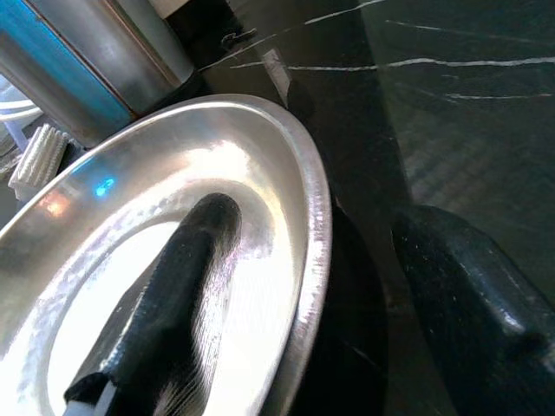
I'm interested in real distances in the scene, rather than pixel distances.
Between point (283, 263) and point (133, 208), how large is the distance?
0.345 feet

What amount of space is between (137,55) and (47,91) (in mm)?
62

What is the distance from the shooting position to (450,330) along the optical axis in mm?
72

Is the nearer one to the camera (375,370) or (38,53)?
(375,370)

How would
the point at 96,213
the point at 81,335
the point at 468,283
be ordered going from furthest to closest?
1. the point at 96,213
2. the point at 81,335
3. the point at 468,283

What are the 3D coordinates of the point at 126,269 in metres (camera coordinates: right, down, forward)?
(-0.073, 0.033, 0.165)

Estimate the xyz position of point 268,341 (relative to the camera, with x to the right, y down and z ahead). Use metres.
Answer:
(-0.003, 0.043, 0.106)

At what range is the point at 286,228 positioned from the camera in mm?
129

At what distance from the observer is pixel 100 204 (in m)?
0.201

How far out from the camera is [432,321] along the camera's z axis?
0.262 ft

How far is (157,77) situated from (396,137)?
0.176 m

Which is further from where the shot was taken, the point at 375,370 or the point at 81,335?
the point at 81,335

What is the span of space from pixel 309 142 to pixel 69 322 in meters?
0.138

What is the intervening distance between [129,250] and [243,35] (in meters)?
0.217

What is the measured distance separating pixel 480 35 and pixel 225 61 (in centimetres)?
19.1

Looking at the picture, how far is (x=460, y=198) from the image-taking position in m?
0.108

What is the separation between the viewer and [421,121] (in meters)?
0.138

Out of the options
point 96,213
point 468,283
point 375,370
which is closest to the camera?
point 468,283

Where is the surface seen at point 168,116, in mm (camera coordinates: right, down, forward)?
(-58, -44, 182)

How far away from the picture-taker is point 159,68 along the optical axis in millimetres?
237

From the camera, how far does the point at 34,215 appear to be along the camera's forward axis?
0.188 m

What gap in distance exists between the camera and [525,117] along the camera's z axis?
11.6 cm

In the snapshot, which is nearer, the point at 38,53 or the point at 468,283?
the point at 468,283
